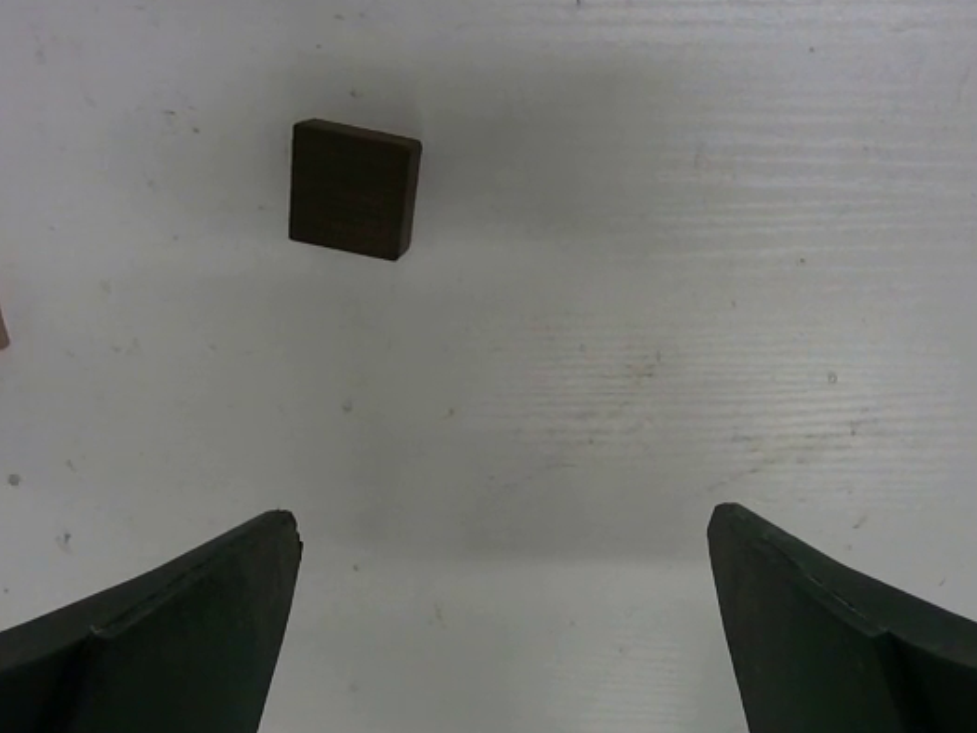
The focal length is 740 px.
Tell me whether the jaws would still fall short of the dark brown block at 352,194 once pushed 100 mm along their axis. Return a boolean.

False

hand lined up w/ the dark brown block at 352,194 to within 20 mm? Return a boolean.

False

